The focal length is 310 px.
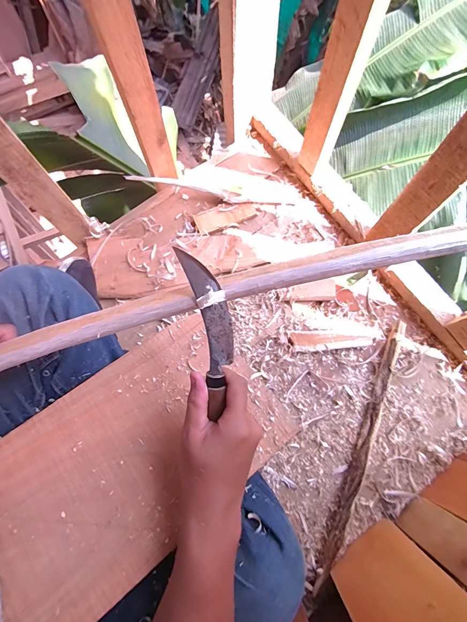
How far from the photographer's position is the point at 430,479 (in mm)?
484

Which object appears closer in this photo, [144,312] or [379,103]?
[144,312]

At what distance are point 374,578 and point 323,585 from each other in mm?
107

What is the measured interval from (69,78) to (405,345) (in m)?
1.01

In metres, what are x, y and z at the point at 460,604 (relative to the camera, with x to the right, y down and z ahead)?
(0.214, 0.276, 0.292)

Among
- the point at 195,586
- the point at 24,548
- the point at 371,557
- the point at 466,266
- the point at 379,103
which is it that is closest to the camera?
the point at 195,586

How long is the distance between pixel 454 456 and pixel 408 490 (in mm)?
92

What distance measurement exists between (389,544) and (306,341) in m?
0.30

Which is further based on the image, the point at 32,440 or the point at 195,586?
the point at 32,440

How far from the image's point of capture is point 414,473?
19.34 inches

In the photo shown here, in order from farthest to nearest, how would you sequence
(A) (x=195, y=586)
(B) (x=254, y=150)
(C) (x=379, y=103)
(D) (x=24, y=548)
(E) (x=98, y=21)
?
(C) (x=379, y=103) → (B) (x=254, y=150) → (E) (x=98, y=21) → (D) (x=24, y=548) → (A) (x=195, y=586)

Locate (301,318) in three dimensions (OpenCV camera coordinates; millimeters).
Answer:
(124, 14, 567)

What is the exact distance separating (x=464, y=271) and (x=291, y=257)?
1.63 m

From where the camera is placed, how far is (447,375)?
52.9 centimetres

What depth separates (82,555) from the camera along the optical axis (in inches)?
11.87

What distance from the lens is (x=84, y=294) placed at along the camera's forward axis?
1.344ft

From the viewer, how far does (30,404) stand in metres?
0.36

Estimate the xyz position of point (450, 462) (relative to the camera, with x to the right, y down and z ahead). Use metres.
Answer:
(0.340, 0.238, 0.485)

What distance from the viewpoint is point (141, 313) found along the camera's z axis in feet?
0.88

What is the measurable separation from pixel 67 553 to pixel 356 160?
1433 millimetres

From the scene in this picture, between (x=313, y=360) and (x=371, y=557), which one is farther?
(x=313, y=360)

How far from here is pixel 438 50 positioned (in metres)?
1.00

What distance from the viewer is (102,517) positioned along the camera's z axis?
31.5 centimetres
